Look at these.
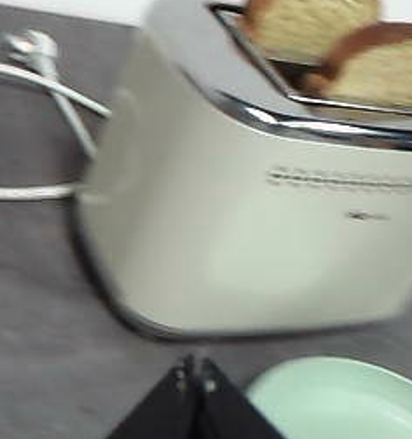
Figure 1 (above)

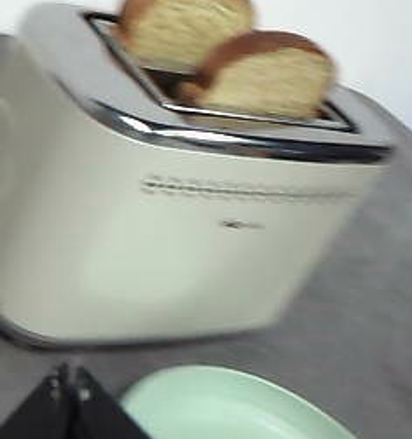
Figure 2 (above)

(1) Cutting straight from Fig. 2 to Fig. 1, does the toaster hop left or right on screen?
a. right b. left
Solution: a
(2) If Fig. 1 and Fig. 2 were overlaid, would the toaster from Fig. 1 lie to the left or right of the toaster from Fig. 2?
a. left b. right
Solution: b
